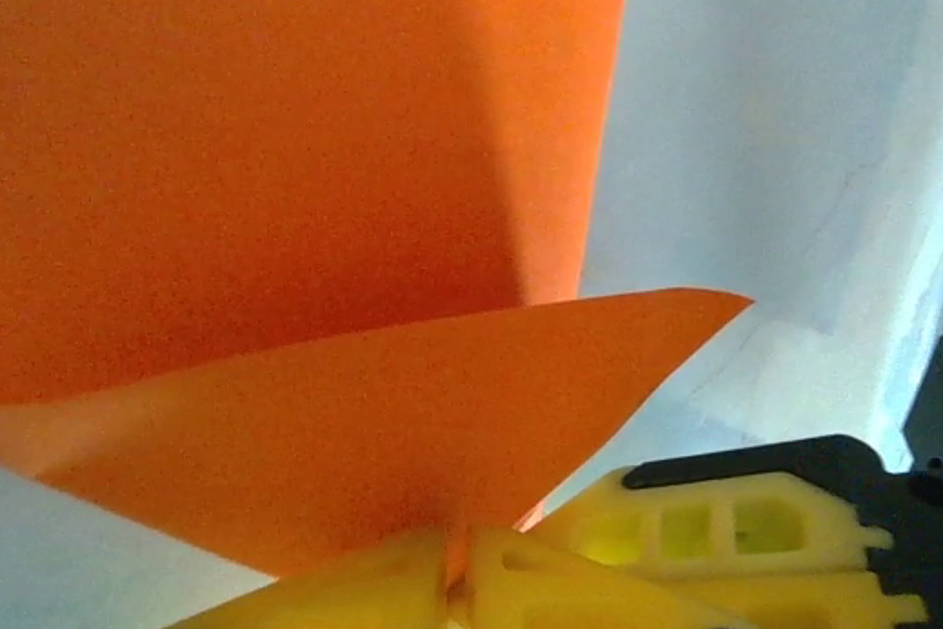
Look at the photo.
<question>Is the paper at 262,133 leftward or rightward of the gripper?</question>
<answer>left</answer>
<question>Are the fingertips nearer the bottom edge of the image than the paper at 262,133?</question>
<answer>yes</answer>
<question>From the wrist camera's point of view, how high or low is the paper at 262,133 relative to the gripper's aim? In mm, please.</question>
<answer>55 up</answer>
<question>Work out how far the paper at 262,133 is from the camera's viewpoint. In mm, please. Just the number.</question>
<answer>72</answer>
